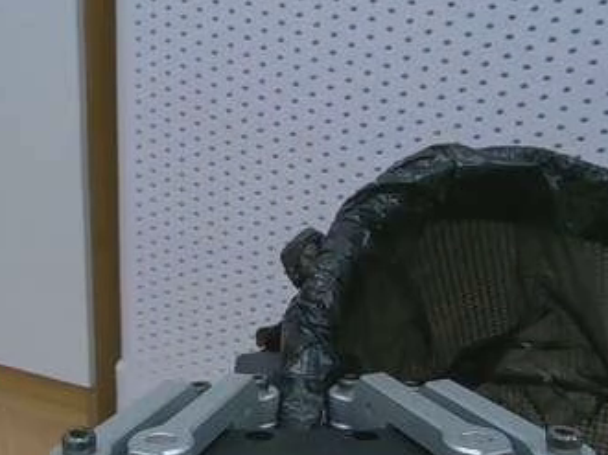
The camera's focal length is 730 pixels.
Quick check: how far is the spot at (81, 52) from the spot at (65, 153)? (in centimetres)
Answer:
12.1
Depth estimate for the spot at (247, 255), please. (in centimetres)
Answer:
76.0
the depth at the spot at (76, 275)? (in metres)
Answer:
0.882
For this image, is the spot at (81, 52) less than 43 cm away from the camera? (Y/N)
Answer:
N
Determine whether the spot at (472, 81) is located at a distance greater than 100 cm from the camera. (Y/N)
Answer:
N
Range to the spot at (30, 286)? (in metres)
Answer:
0.909
